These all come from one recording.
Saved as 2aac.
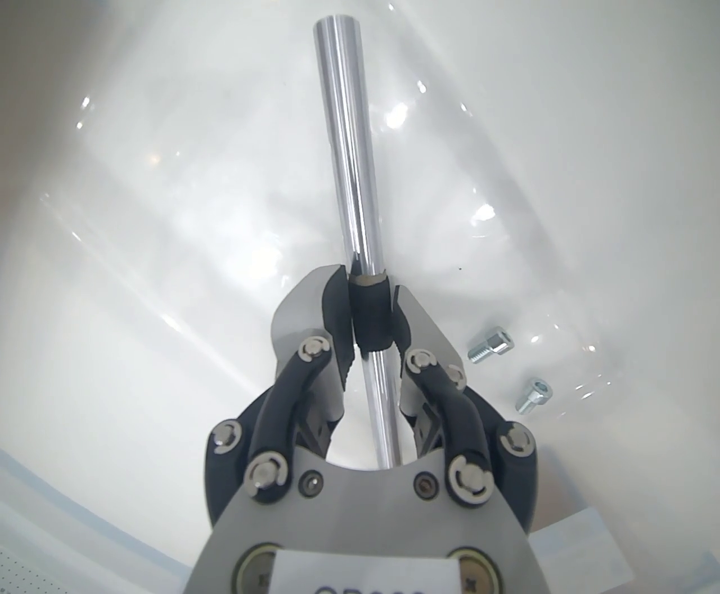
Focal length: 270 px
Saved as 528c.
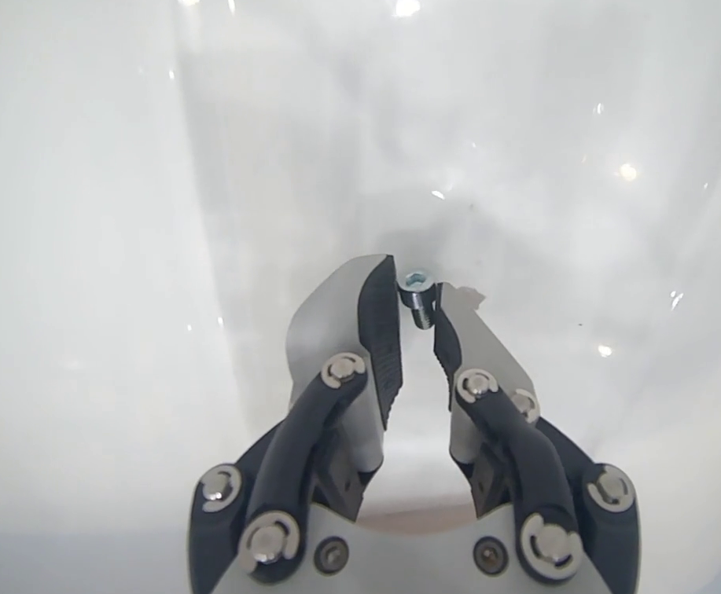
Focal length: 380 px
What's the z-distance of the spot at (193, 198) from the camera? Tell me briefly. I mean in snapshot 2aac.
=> Its depth is about 4.8 inches.
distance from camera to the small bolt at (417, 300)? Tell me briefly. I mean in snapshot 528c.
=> It's roughly 5.0 inches from the lens.
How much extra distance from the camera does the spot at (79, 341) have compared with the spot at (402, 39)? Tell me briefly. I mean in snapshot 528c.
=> It's 1.4 inches farther away.
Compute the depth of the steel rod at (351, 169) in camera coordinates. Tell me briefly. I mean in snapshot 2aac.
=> The steel rod at (351, 169) sits about 4.1 inches away.
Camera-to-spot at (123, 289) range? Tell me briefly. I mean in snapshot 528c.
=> Around 4.8 inches.
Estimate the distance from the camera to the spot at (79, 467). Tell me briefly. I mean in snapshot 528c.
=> The depth is 6.3 inches.
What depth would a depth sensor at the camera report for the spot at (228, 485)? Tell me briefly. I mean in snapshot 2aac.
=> Close to 2.5 inches.
